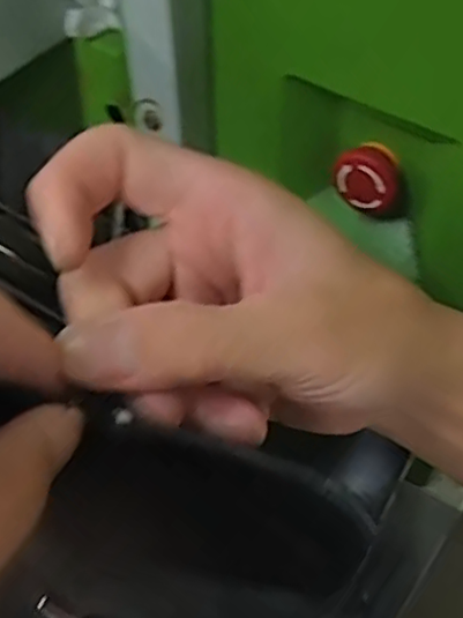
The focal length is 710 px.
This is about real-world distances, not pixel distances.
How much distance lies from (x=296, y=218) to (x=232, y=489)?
0.291 ft

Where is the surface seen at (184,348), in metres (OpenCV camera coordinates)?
(-0.013, 0.011, 0.195)

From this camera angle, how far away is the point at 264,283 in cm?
22.1

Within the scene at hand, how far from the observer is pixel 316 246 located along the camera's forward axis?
0.740ft

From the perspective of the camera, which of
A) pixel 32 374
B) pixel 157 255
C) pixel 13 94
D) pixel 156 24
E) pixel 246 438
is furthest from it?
pixel 13 94

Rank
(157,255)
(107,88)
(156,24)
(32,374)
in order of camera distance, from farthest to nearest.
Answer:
(107,88)
(156,24)
(157,255)
(32,374)

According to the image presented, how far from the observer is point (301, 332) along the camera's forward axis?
20.2 centimetres

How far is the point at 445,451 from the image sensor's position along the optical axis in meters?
0.290

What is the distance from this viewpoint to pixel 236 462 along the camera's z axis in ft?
0.608

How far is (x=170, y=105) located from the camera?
0.391 metres

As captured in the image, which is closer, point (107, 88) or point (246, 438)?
point (246, 438)

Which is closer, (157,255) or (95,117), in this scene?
(157,255)

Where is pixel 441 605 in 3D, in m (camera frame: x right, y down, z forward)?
(0.251, 0.355, 0.815)

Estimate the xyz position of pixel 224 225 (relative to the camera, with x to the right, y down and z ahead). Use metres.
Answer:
(-0.002, -0.026, 0.227)

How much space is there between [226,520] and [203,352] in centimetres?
4.6

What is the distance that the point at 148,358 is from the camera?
19.5 cm

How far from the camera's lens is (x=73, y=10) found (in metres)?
0.424

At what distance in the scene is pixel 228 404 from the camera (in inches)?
8.37

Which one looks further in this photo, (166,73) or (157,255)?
(166,73)

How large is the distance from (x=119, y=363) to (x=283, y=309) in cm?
4.9

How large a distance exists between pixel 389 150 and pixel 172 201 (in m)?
0.193

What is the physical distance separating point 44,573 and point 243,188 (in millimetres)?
128

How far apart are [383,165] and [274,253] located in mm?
177
